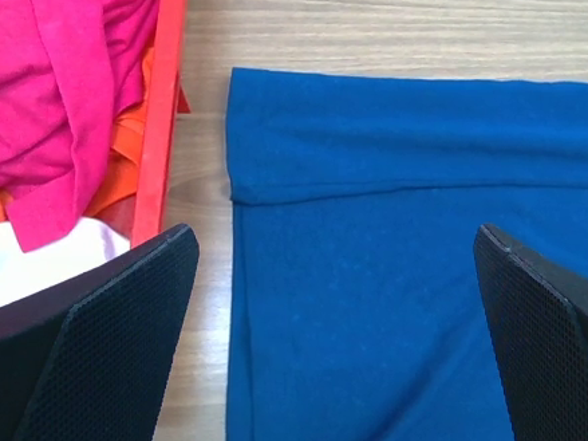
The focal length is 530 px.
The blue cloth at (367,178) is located 8.2 in from the end effector's fingertips.
